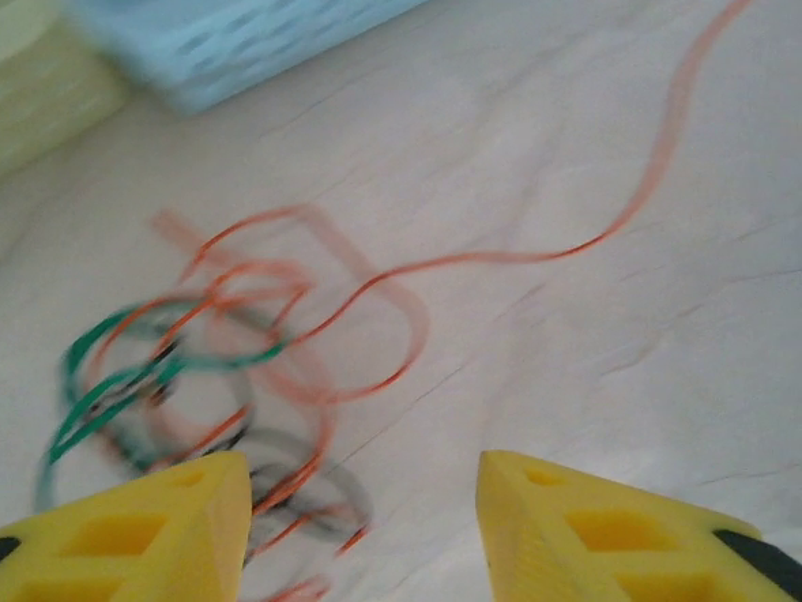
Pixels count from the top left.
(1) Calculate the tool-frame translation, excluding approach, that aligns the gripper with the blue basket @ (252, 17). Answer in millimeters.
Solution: Left by 32 millimeters and up by 72 millimeters.
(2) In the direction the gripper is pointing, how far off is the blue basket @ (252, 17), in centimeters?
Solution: 10.7 centimeters.
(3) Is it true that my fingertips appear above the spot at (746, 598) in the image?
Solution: Yes.
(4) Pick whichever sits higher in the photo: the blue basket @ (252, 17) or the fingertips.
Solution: The blue basket @ (252, 17).
